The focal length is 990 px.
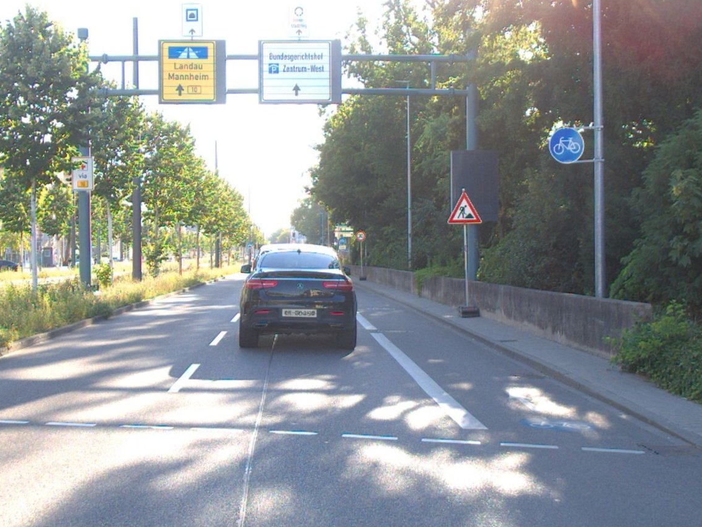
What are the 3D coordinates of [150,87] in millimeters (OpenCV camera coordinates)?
(-5603, -4695, 27498)

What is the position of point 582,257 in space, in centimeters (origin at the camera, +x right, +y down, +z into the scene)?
(508, -13, 2206)

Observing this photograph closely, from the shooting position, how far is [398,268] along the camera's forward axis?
46265mm

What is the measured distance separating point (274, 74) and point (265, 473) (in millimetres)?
21419

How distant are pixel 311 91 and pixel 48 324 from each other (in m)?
11.6

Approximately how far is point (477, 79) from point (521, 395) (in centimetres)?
1536

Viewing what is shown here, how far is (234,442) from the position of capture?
8.43m

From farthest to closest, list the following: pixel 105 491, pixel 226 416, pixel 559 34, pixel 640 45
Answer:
pixel 559 34 → pixel 640 45 → pixel 226 416 → pixel 105 491

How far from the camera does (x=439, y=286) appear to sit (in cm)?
3122

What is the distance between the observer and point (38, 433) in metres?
8.75

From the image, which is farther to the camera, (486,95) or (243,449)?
(486,95)

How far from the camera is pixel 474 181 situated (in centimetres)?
2811

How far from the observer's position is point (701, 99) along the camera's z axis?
1757 cm

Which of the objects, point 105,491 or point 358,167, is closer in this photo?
point 105,491

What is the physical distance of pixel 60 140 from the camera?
2205cm

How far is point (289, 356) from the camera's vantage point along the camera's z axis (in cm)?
1585

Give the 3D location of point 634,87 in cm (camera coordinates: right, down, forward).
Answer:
(511, -302, 1811)

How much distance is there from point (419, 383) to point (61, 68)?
1284 centimetres

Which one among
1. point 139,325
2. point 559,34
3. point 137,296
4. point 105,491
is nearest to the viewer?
point 105,491

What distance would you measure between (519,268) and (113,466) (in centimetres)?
1733

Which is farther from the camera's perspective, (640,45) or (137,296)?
(137,296)

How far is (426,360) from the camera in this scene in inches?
615

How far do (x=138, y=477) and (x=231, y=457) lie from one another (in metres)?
0.95
